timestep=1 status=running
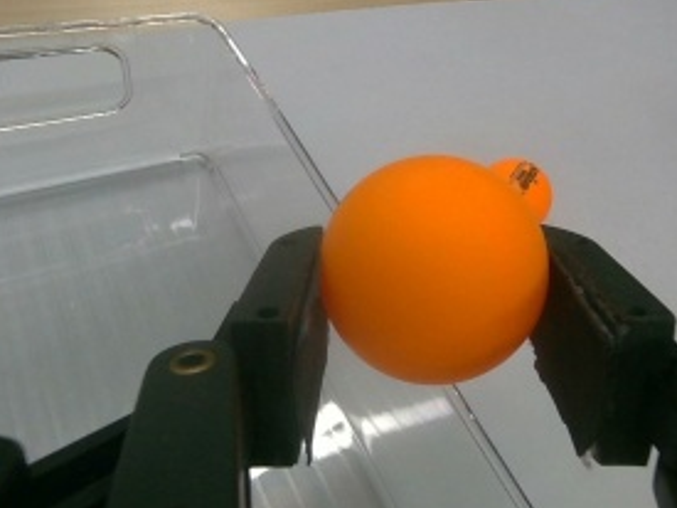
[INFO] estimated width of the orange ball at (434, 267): 3.4cm
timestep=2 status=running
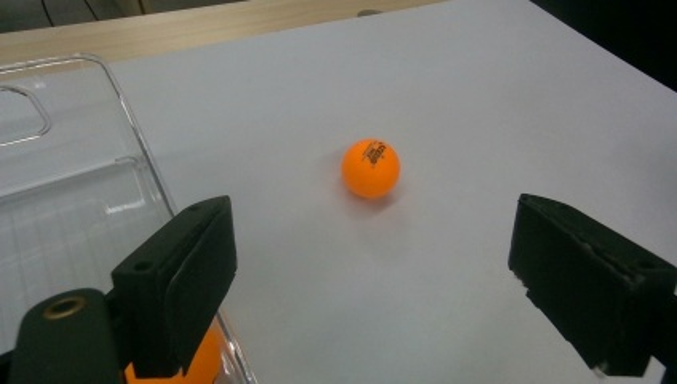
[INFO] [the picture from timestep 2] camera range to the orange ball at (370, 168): 21.9cm
